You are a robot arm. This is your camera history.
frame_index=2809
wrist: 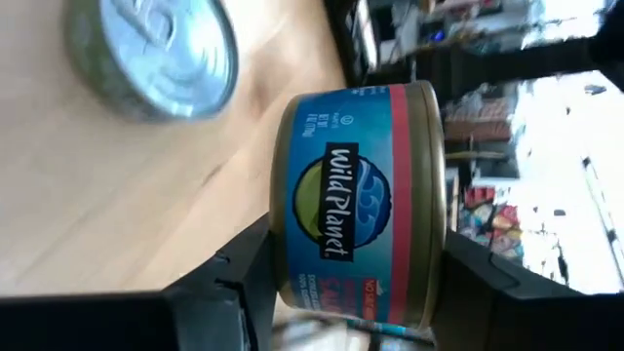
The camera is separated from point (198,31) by 184 mm.
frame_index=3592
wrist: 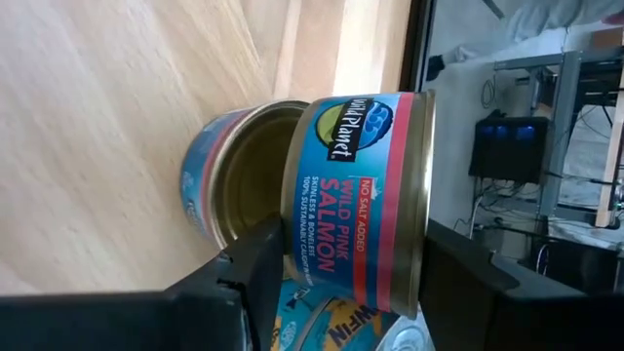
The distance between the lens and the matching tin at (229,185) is 131 mm.
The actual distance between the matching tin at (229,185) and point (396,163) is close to 73 mm.
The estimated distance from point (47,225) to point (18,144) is 33 mm.
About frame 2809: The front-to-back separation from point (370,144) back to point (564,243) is 3027 mm.
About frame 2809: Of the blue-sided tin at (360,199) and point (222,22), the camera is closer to the blue-sided tin at (360,199).
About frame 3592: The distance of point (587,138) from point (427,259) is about 3337 mm.
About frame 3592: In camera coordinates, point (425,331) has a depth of 138 mm.
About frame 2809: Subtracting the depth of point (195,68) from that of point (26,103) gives -53 mm.
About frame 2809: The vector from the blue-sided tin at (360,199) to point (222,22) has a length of 169 mm.
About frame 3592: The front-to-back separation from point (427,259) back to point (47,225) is 41 mm.
